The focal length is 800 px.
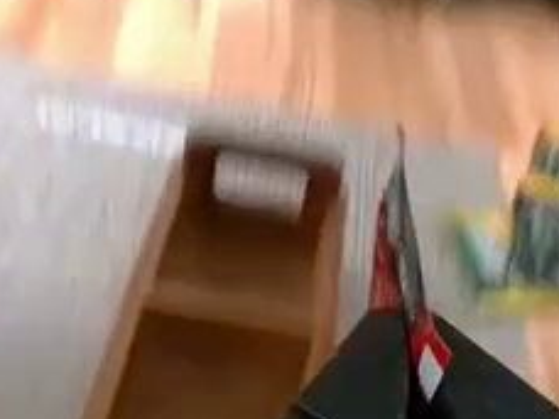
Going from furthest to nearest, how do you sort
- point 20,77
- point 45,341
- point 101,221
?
1. point 20,77
2. point 101,221
3. point 45,341

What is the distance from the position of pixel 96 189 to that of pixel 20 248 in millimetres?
51

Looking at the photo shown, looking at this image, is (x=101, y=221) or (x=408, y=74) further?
(x=408, y=74)

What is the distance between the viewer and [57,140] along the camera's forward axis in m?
0.43

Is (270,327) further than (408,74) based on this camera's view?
No

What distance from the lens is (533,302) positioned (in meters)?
0.39

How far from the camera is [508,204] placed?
0.44 meters

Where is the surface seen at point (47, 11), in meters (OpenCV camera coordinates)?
(-0.146, -0.126, 0.519)

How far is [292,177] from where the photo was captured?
39.2 centimetres

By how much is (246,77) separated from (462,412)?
0.44 m

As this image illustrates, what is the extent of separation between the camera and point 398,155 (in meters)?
0.47

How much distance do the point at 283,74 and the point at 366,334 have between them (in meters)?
0.43

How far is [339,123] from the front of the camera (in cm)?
47.9

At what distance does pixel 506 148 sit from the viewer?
1.600ft

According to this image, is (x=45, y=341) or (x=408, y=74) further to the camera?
(x=408, y=74)

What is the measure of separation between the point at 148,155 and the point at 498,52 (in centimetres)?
28.4

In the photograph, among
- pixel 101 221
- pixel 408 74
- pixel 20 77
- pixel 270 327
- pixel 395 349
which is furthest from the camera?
pixel 408 74

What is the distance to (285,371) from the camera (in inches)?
12.38

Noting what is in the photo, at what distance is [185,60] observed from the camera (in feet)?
1.65

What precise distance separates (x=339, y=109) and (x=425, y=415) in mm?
418

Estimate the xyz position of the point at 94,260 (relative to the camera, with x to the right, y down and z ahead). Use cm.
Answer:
(-8.4, 2.4, 37.4)

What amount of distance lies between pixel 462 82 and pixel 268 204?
0.23 m

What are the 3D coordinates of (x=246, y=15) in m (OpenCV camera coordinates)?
(-0.022, -0.134, 0.553)
